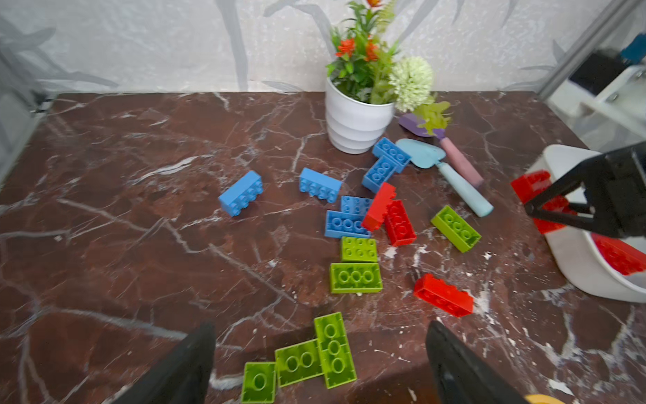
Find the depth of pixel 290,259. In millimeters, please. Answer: The depth of pixel 290,259 is 325 mm.
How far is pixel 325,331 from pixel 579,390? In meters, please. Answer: Measured in 3D, the distance from pixel 325,331 to pixel 579,390 is 0.321 m.
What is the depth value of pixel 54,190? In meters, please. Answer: From the viewpoint of this photo, pixel 54,190 is 0.332 m away.
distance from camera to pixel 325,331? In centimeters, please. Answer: In this image, the depth of pixel 325,331 is roughly 26.5 cm.
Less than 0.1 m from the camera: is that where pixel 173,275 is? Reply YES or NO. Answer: NO
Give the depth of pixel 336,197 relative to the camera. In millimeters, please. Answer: The depth of pixel 336,197 is 371 mm.
